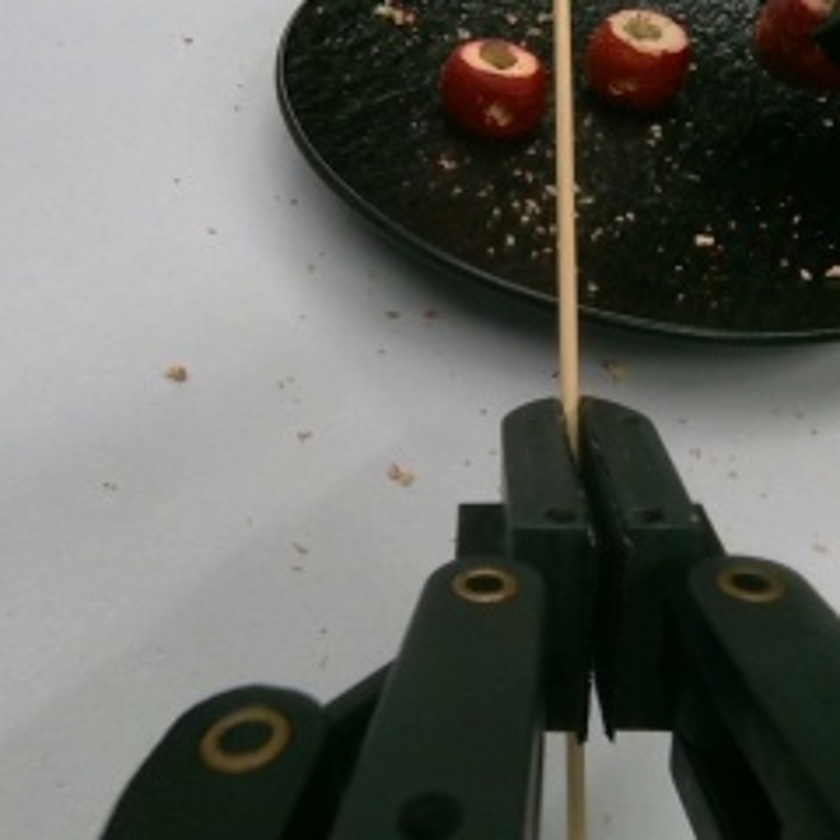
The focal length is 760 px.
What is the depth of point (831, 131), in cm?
23.4
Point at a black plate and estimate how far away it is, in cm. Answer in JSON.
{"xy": [796, 218], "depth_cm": 20.5}
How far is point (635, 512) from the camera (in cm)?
7.8
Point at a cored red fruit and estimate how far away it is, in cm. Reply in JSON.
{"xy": [635, 61], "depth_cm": 21.9}
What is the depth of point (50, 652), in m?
0.126
